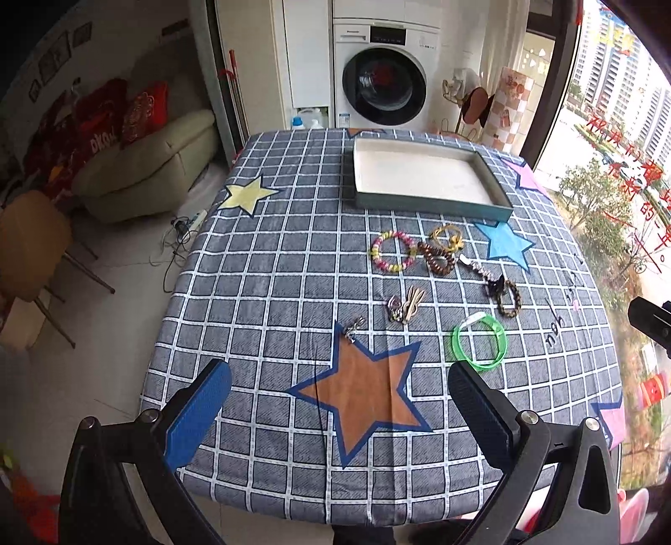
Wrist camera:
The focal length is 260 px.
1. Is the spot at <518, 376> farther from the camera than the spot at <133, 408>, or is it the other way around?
The spot at <133, 408>
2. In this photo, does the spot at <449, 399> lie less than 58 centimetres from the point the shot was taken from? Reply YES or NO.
YES
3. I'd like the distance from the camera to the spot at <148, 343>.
Approximately 86.8 centimetres
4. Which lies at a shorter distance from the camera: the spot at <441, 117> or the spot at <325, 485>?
The spot at <325, 485>
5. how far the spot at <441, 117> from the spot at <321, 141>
Approximately 125.4 centimetres
